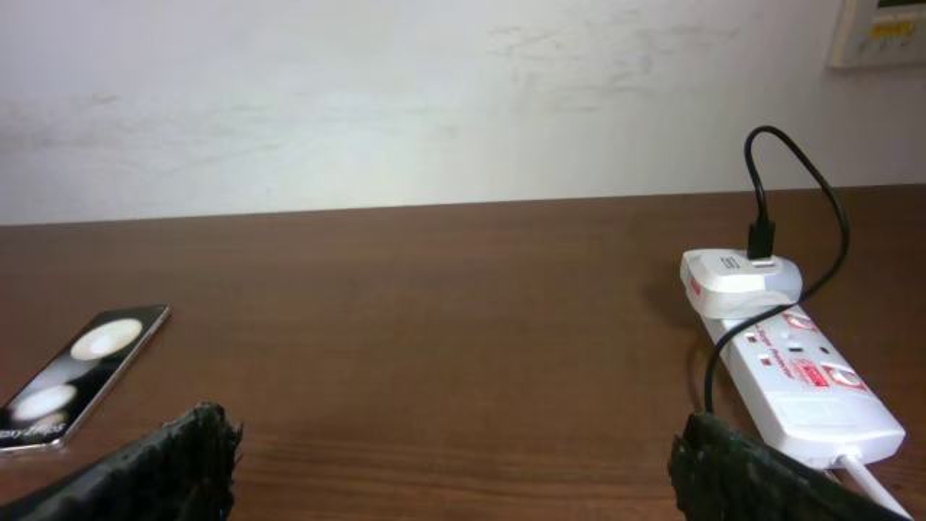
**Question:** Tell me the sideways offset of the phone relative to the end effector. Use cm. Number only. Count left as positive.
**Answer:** 30.7

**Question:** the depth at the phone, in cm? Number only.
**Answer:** 34.3

